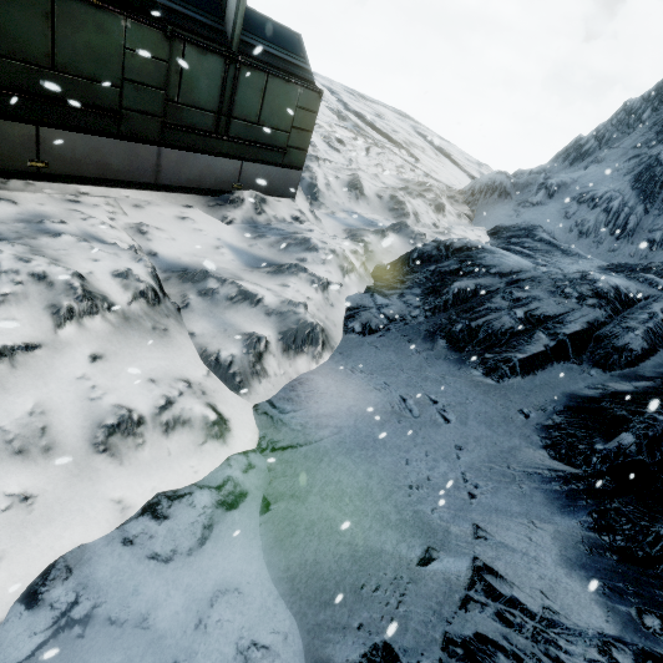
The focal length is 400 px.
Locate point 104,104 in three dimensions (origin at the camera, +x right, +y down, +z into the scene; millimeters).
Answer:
(-3581, -3612, 6431)

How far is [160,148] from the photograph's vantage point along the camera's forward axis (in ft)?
24.2

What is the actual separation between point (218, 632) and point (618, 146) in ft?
86.5

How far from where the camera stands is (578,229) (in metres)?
17.8

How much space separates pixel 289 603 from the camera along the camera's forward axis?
3478mm

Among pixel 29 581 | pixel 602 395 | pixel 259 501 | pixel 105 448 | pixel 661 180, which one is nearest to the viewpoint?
pixel 29 581

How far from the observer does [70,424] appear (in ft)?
12.5

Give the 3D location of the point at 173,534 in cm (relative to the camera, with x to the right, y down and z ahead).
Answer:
(-137, 177, 366)

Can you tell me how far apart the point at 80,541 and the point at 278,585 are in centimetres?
166

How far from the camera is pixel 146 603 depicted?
3.25m

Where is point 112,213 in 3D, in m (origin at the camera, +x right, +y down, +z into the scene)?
(-3.68, -2.00, 6.92)

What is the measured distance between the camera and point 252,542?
12.7 feet

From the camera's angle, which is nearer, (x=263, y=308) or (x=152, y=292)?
(x=152, y=292)

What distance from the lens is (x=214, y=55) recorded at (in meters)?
7.10

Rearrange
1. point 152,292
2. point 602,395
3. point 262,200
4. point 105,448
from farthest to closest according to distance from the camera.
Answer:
point 262,200
point 602,395
point 152,292
point 105,448

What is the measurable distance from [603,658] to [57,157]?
8843 millimetres

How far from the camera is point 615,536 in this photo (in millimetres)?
3857

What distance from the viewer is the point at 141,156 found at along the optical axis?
724cm

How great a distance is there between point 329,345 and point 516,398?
292 centimetres

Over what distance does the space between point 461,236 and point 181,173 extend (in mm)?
11147

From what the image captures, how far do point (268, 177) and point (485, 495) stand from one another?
8.02 metres

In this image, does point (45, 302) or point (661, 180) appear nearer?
point (45, 302)

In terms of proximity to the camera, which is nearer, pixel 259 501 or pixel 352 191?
pixel 259 501
